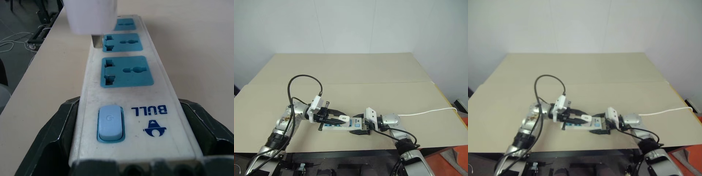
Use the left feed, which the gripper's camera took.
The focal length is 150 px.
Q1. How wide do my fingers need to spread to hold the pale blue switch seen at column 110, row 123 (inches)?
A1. 0.4 inches

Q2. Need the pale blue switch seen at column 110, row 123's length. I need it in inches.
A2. 0.6 inches

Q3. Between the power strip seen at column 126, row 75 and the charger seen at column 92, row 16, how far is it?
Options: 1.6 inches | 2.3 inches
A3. 1.6 inches

